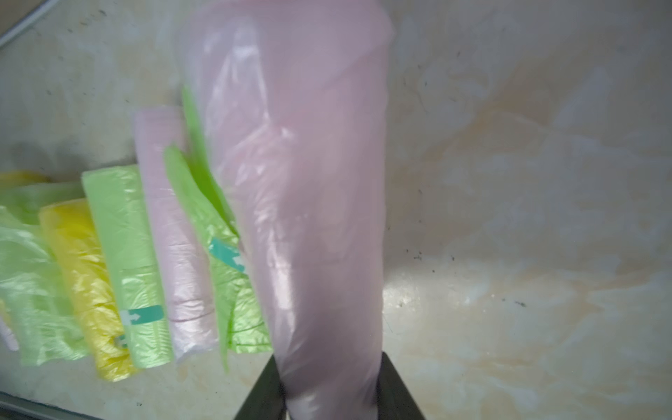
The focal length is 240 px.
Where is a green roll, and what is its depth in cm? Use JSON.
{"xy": [113, 187], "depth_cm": 14.6}
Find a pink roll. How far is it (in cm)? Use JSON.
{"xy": [159, 123], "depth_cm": 12.7}
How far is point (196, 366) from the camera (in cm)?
22.1
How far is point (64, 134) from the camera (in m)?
0.21
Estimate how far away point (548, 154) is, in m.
0.11
